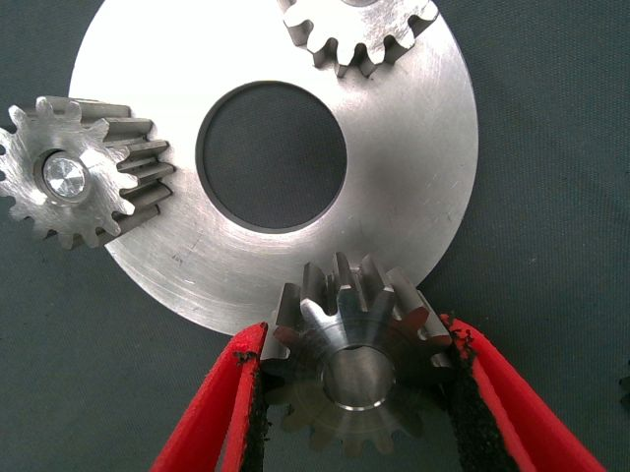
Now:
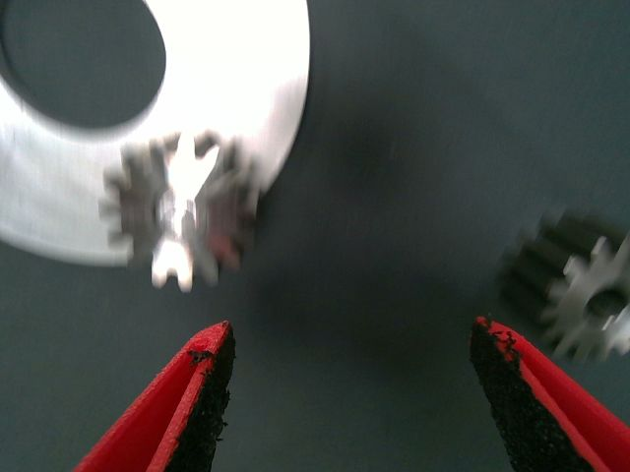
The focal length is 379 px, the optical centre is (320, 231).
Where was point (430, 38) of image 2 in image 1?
[579, 139]
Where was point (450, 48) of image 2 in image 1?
[597, 148]
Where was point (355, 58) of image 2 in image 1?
[506, 155]
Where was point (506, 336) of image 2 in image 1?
on the gripper
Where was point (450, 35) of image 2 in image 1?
[598, 136]
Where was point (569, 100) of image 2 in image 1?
out of view
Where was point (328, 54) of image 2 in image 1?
[481, 151]
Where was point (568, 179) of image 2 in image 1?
out of view
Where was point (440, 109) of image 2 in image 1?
[581, 203]
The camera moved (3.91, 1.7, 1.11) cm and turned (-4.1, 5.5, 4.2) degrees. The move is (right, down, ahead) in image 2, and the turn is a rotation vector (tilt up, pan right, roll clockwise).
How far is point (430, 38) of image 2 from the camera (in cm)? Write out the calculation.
Match in image 1: (579, 139)
Lens distortion: small
With the camera's turn undone = (579, 139) rotated by (4.1, -5.5, -4.2) degrees = (526, 99)
Shift in x = 526 − 430 = 96 px
Pixels from centre = 526 − 320 = 206 px
Depth = (focal length × move right − pixels from centre × move ahead) ÷ shift = (379 × 3.91 − 206 × 1.11) ÷ 96 = (1481.89 − 228.66) ÷ 96 = 1253.23 ÷ 96 = 13.1 cm
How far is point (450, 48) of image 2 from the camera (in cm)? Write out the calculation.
Match in image 1: (597, 148)
Lens distortion: small
With the camera's turn undone = (597, 148) rotated by (4.1, -5.5, -4.2) degrees = (542, 107)
Shift in x = 542 − 450 = 92 px
Pixels from centre = 542 − 320 = 222 px
Depth = (focal length × move right − pixels from centre × move ahead) ÷ shift = (379 × 3.91 − 222 × 1.11) ÷ 92 = (1481.89 − 246.42) ÷ 92 = 1235.47 ÷ 92 = 13.4 cm
